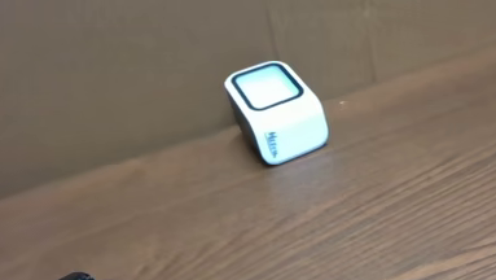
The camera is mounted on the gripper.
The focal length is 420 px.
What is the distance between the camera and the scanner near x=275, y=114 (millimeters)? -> 490 mm
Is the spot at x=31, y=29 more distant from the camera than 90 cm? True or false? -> false
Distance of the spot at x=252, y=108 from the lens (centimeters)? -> 50.2 cm
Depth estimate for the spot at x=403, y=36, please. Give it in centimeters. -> 64.2 cm
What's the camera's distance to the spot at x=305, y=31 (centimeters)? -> 61.3 cm
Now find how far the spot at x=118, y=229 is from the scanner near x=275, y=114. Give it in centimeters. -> 21.2 cm
